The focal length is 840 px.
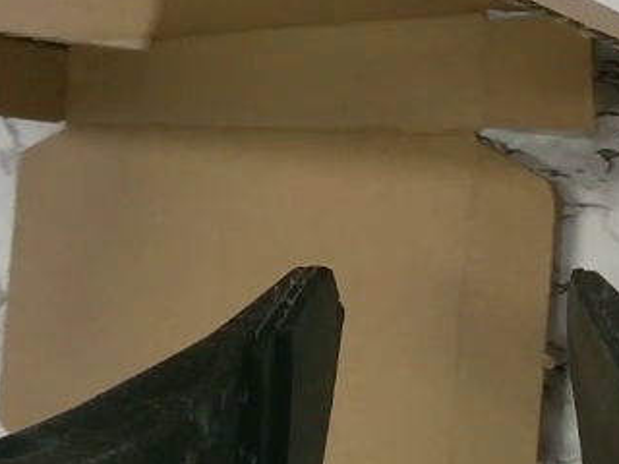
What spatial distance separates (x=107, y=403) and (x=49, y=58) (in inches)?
10.39

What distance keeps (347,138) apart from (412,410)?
77mm

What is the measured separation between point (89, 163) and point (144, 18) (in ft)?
0.753

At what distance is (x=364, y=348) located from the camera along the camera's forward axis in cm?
23.2

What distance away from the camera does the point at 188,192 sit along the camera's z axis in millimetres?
287

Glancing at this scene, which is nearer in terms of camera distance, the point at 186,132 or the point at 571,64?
the point at 571,64

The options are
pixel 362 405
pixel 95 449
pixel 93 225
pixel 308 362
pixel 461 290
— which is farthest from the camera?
pixel 93 225

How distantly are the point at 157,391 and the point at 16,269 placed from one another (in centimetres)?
28.5

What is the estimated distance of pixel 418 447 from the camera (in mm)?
218

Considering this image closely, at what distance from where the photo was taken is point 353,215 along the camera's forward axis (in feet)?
0.773

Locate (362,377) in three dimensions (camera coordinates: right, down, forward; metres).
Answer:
(0.015, 0.039, 0.232)

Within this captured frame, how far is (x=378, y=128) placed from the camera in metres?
0.229

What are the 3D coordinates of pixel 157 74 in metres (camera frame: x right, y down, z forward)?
(-0.050, -0.054, 0.300)

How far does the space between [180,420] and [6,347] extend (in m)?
0.304

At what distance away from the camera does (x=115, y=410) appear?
0.302 ft

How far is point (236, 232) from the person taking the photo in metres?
0.271

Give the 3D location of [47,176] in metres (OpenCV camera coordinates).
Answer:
(-0.098, -0.022, 0.346)

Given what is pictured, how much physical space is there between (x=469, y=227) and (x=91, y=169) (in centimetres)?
16.9

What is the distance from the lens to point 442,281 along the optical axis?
21.3 cm

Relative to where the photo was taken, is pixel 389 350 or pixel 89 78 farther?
pixel 89 78

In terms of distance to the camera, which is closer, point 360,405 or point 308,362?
point 308,362

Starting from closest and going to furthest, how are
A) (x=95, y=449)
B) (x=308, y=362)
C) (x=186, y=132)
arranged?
(x=95, y=449), (x=308, y=362), (x=186, y=132)

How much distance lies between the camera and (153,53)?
30.1cm
